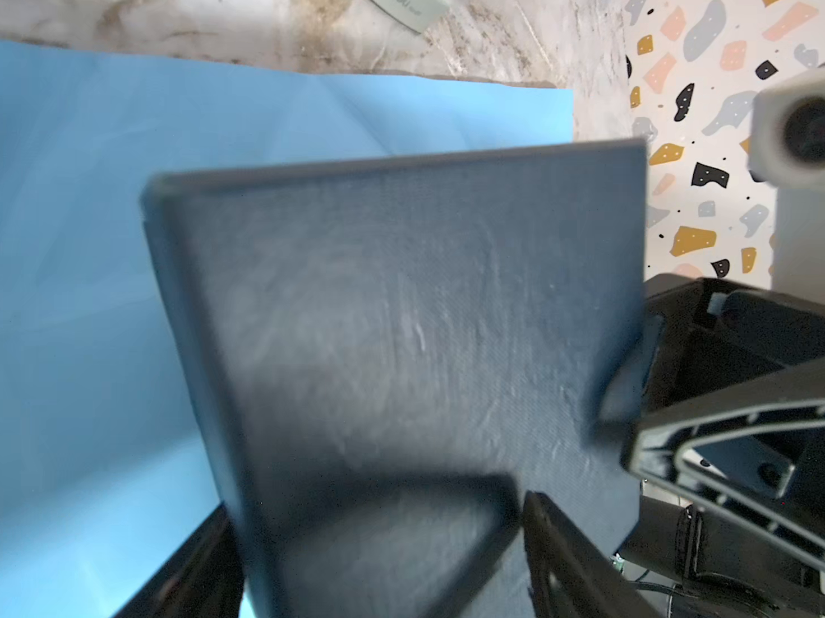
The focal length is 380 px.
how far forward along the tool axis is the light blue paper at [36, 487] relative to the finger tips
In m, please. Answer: 0.015 metres.
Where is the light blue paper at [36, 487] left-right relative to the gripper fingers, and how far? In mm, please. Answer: Left 101 millimetres.
